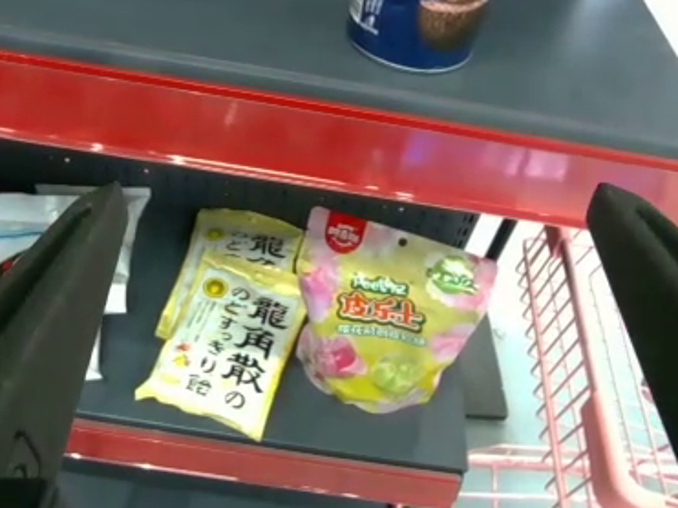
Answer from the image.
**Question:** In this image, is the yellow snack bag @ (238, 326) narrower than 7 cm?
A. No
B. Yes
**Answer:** A

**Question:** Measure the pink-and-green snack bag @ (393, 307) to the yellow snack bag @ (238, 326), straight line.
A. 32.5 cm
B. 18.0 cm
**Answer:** B

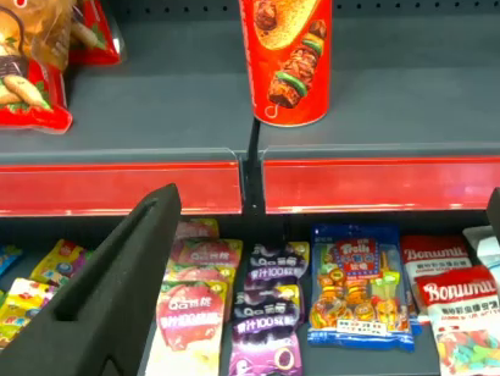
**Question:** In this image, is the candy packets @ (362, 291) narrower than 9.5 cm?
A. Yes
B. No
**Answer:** B

